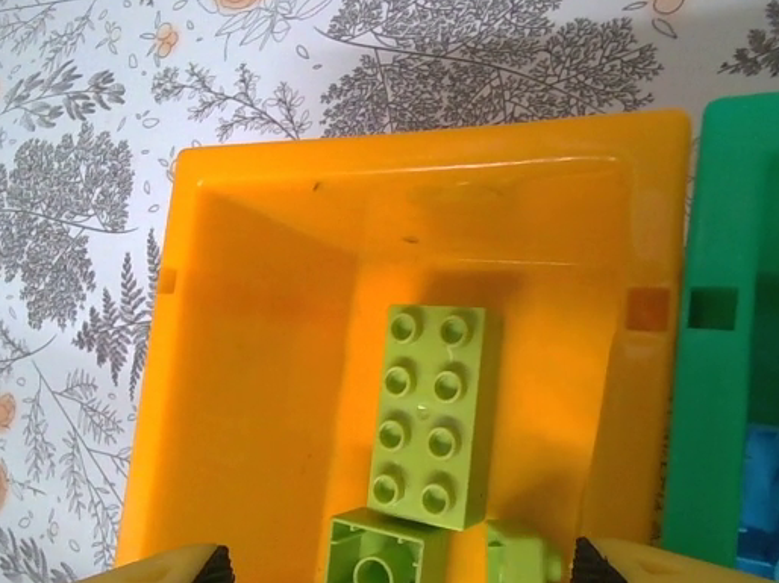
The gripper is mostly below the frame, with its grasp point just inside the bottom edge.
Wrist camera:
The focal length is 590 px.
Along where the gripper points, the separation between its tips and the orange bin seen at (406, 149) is 57 mm.
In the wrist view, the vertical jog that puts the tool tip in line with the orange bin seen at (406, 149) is 57 mm up.
